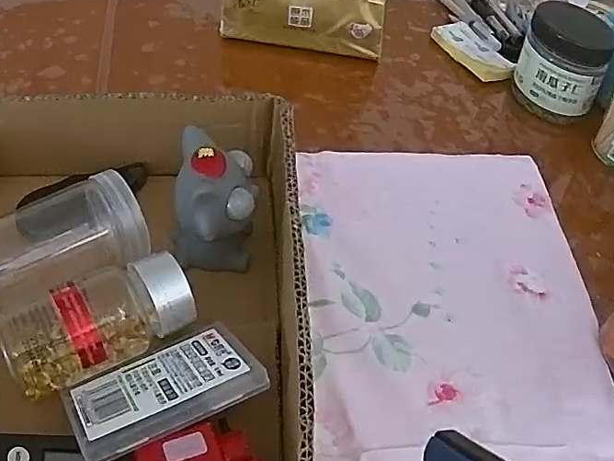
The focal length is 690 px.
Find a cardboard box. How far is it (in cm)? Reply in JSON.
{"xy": [32, 141], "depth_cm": 40.9}
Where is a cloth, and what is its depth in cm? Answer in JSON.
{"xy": [450, 307], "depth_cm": 38.2}
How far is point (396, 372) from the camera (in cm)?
35.6
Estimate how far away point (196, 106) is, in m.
0.390
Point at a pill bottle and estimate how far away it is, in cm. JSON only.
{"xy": [98, 320], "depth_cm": 30.3}
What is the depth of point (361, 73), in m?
0.522
